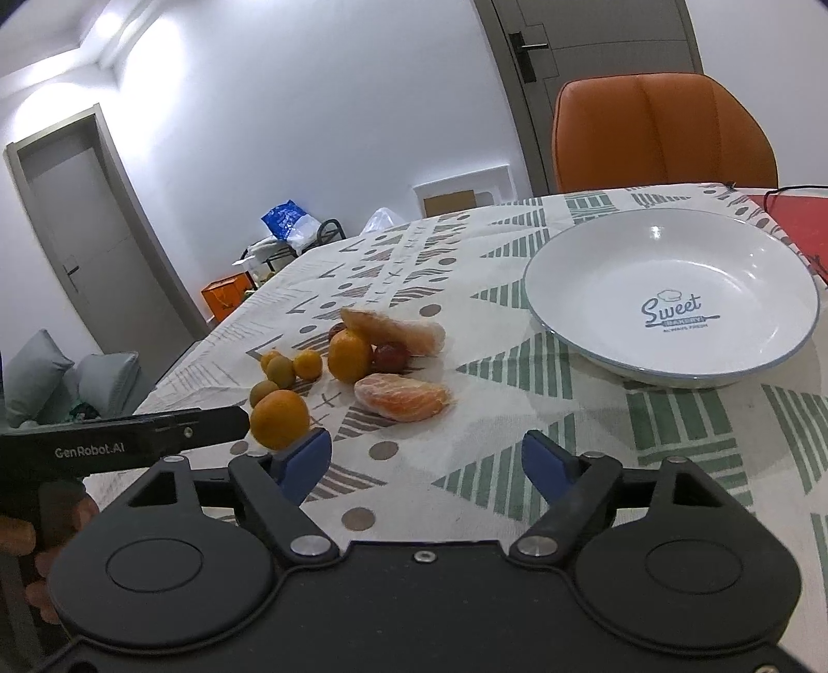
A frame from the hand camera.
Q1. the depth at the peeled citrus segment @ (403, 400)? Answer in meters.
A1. Approx. 0.224m.

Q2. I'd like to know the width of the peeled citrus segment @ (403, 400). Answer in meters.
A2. Approx. 0.027m.

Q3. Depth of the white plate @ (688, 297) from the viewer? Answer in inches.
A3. Approx. 8.9in.

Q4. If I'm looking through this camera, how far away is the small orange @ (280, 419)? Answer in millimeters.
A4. Approx. 233mm.

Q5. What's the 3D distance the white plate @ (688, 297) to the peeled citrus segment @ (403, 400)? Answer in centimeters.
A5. Approx. 20.9cm.

